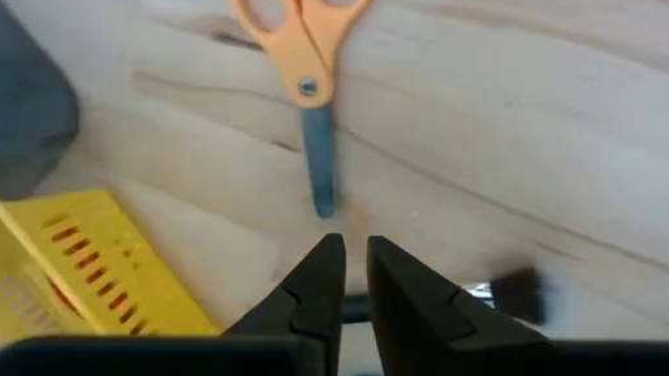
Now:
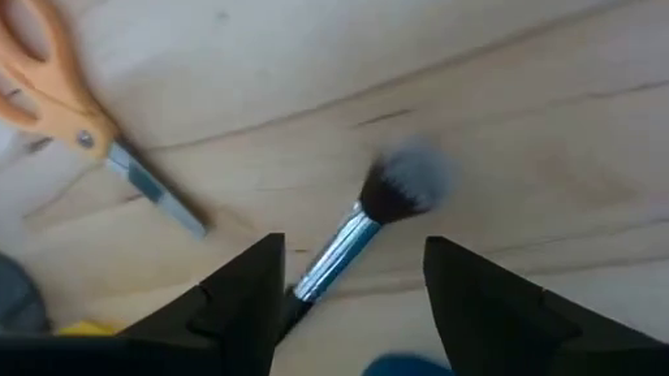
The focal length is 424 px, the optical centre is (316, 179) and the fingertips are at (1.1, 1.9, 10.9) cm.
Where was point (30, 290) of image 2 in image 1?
[73, 131]
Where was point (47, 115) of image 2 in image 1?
[284, 37]
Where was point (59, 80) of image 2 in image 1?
[335, 31]
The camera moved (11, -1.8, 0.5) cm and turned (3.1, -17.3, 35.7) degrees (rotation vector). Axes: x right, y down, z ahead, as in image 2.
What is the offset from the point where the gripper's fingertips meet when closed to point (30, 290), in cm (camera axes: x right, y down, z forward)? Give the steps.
Match in image 1: (73, 131)
Lens distortion: small
Corrected for the turn = (73, 131) rotated by (-3.1, 17.3, -35.7) degrees = (236, 255)
Disparity in x = 236 - 30 = 206 px
Pixels from centre = 236 - 316 = -80 px
Depth = (focal length * move right - pixels from centre * move ahead) / disparity = (424 * 11 - (-80) * 0.5) / 206 = (4664 - (-40)) / 206 = 4704 / 206 = 22.8 cm
Right of the camera: about -15.6 cm
Down from the camera: about 6.0 cm
Offset = (right, down, depth) - fingertips = (-15.6, 6.0, 22.8) - (1.1, 1.9, 10.9) = (-16.7, 4.1, 11.9) cm
Would closing now pinch that exact spot? no
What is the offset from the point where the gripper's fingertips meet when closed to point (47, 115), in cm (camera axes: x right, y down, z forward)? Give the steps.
Match in image 1: (284, 37)
Lens distortion: small
Corrected for the turn = (284, 37) rotated by (-3.1, 17.3, -35.7) degrees = (335, 68)
Disparity in x = 335 - 47 = 288 px
Pixels from centre = 335 - 316 = 19 px
Depth = (focal length * move right - pixels from centre * move ahead) / disparity = (424 * 11 - 19 * 0.5) / 288 = (4664 - 9.5) / 288 = 4654.5 / 288 = 16.2 cm
Right of the camera = (x - centre x) * depth / focal length = (47 - 316) * 16.2 / 424 = -10.3 cm
Down from the camera = (y - centre y) * depth / focal length = (115 - 179) * 16.2 / 424 = -2.4 cm
Offset = (right, down, depth) - fingertips = (-10.3, -2.4, 16.2) - (1.1, 1.9, 10.9) = (-11.4, -4.3, 5.3) cm
Would closing now pinch that exact spot? no
